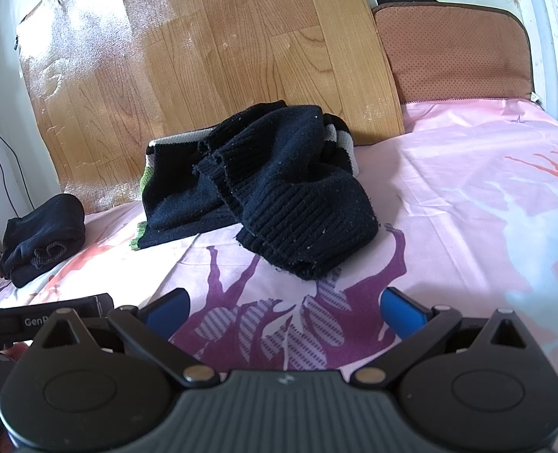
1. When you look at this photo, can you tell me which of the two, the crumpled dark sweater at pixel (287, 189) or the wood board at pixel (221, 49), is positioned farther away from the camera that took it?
The wood board is the more distant one.
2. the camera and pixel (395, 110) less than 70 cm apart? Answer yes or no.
yes
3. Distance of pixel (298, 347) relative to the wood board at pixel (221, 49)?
Approximately 0.501 m.
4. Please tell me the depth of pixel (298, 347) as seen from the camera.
I'd estimate 0.160 m.
